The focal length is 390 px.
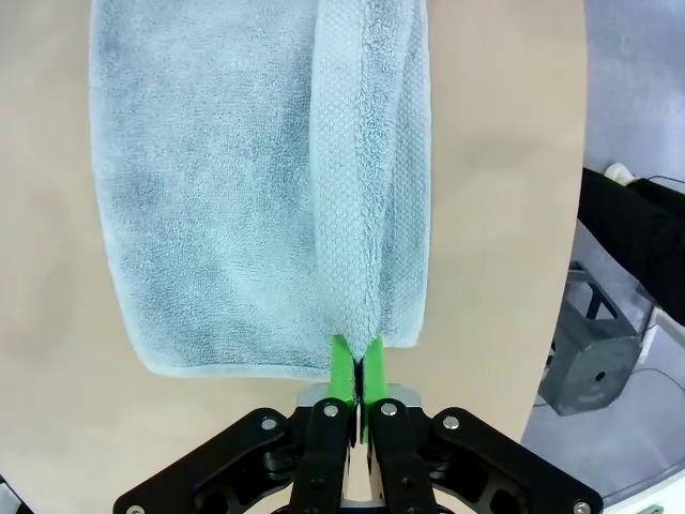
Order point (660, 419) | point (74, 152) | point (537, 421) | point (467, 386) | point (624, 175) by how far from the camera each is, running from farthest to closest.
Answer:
point (660, 419)
point (537, 421)
point (624, 175)
point (467, 386)
point (74, 152)

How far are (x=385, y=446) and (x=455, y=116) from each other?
14.7cm

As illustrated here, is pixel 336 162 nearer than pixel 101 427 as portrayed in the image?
Yes

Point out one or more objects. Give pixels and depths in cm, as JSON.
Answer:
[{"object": "towel", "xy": [226, 194], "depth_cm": 18.0}]

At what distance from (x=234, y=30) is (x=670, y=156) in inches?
62.82

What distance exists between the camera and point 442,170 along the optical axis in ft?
0.592

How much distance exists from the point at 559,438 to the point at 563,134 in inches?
75.34

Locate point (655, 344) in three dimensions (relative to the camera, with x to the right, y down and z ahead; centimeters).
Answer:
(146.1, 36.9, 137.7)

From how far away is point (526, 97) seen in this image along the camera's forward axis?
0.167 m

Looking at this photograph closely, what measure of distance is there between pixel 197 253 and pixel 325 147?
0.096 m

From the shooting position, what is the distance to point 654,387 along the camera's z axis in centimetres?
150.3

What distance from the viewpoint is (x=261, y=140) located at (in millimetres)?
170

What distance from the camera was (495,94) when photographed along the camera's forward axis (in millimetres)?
166

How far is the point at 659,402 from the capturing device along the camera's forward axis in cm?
156.0

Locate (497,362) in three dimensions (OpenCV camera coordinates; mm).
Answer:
(98, 62, 231)

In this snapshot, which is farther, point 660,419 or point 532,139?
point 660,419

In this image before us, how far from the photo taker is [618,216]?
0.714m

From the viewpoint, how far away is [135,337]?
20.1 cm
